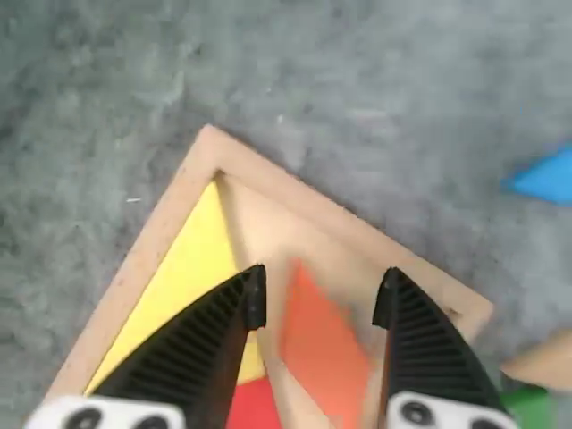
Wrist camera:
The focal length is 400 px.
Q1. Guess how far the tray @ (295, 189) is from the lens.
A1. About 13.8 cm

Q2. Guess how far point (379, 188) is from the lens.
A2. About 14.9 cm

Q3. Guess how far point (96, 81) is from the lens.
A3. About 12.9 cm

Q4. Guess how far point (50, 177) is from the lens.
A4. About 12.8 cm

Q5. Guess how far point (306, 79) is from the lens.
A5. About 14.5 cm

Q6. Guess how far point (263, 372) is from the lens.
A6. About 14.8 cm

